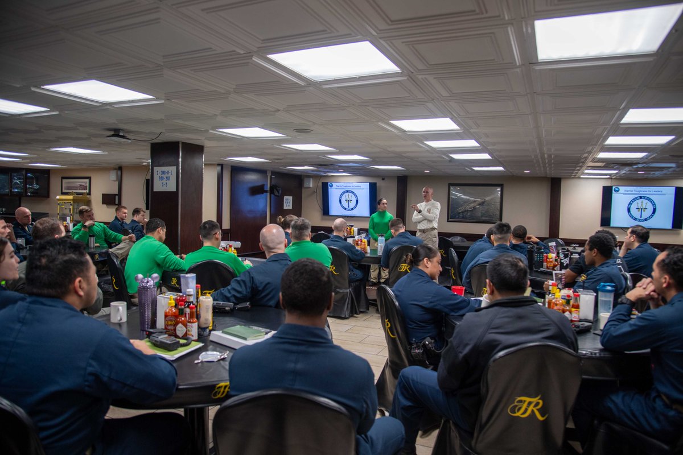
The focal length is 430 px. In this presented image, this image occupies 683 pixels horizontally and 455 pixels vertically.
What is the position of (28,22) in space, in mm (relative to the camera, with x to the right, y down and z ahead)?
(-1623, -1063, 2209)

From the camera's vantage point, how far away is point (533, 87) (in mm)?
3115

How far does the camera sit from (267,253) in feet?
10.3

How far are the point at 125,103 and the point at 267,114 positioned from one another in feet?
4.38

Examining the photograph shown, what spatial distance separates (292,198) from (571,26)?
35.4 ft

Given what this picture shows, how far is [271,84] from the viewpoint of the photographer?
129 inches

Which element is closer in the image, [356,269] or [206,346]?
[206,346]

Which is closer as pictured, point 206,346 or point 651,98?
point 206,346

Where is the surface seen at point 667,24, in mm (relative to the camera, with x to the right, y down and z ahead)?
(1564, -974, 2047)

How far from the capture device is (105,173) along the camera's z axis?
12.3 meters

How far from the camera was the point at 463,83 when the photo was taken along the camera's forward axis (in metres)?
3.08

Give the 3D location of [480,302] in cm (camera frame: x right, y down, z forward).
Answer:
(92, 49, 281)

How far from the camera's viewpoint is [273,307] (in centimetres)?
285

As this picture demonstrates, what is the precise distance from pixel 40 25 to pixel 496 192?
10.6 meters

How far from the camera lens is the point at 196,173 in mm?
6785

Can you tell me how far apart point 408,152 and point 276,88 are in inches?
154

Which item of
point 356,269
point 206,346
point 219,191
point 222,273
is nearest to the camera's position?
point 206,346

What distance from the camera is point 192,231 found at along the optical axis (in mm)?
6863

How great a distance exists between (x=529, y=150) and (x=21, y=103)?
6244 mm

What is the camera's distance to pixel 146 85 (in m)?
3.38

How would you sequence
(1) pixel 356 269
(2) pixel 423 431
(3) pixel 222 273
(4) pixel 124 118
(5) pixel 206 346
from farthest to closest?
1. (1) pixel 356 269
2. (4) pixel 124 118
3. (3) pixel 222 273
4. (2) pixel 423 431
5. (5) pixel 206 346

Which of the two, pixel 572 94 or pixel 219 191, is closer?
pixel 572 94

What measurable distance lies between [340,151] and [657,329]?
5786 mm
